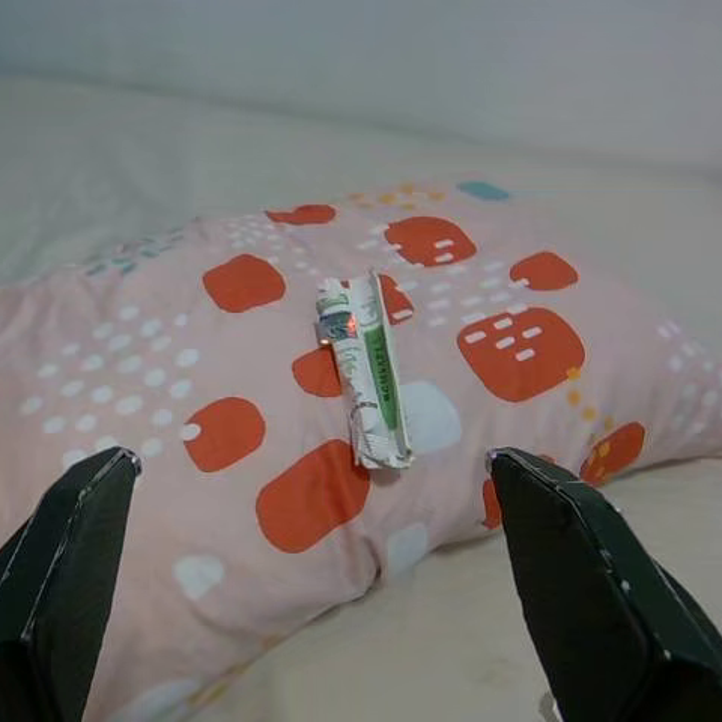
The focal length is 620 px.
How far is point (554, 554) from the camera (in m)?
0.09
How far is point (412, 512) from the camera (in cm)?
36.9
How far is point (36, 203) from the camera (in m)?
0.82
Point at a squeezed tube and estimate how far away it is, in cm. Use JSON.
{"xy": [367, 369], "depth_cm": 38.7}
